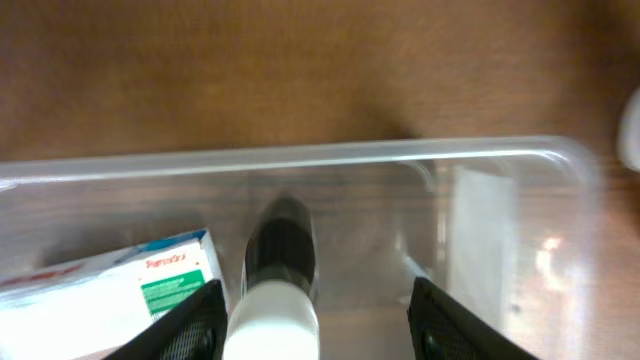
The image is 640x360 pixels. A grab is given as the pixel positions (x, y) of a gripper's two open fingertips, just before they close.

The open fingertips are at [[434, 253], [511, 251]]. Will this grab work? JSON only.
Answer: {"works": true}

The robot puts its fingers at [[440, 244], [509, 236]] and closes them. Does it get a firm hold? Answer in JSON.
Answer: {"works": true}

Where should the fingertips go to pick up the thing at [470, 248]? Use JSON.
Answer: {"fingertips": [[464, 308], [487, 160]]}

